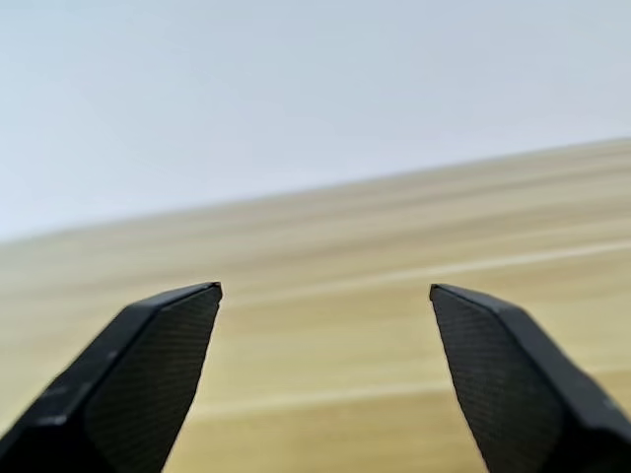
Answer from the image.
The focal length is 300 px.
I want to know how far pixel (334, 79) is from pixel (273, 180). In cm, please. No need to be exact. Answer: 18 cm.
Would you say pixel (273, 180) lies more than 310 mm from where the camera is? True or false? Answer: True.
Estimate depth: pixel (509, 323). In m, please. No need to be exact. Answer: 0.06 m.
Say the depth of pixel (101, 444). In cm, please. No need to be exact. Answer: 5 cm.
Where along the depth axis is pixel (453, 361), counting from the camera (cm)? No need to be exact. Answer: 9 cm.
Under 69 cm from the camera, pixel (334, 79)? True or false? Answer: True.
